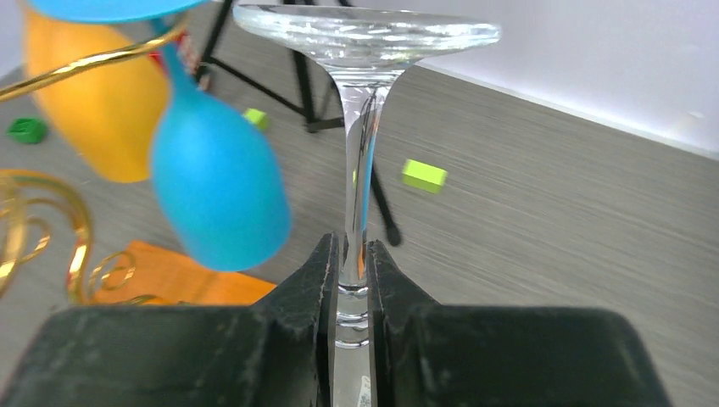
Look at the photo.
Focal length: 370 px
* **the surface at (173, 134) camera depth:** 7.4 inches
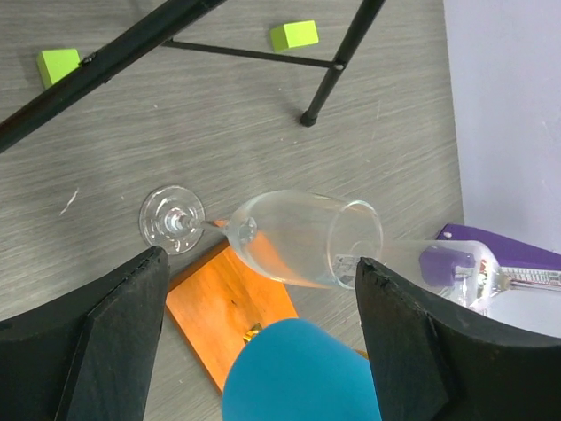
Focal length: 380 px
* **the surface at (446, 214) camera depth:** 28.5 inches
